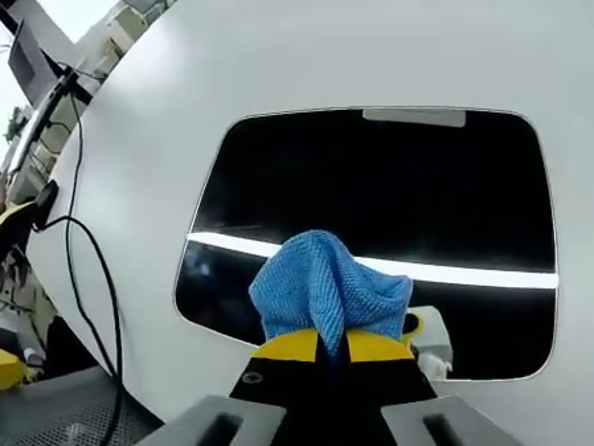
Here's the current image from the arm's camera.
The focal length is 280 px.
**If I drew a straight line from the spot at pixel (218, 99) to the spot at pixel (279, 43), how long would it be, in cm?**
9.7 centimetres or so.

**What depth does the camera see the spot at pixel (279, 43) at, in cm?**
Around 26.5 centimetres.

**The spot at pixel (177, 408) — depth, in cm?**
The depth is 15.2 centimetres.

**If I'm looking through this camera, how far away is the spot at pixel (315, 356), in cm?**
That's 8.7 centimetres.

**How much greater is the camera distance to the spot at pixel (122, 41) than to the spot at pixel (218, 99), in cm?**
The gap is 272.9 centimetres.

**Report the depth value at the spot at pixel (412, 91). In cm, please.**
Approximately 17.6 centimetres.

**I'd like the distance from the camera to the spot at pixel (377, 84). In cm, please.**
Approximately 19.0 centimetres.

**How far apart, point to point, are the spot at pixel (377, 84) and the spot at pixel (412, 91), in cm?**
Best guess: 2.9 centimetres.

